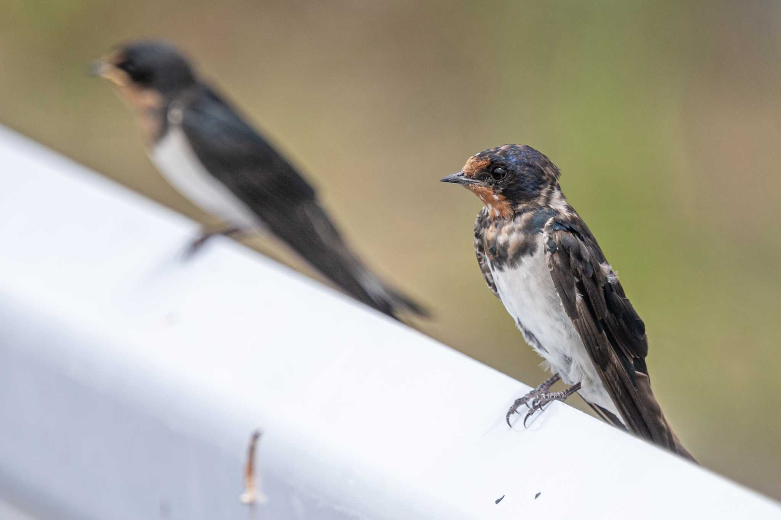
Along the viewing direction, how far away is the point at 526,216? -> roughly 0.47 m
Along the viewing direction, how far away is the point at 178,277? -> roughly 0.53 m
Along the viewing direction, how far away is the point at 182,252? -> roughly 0.54 m
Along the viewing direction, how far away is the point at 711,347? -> roughly 0.88 m
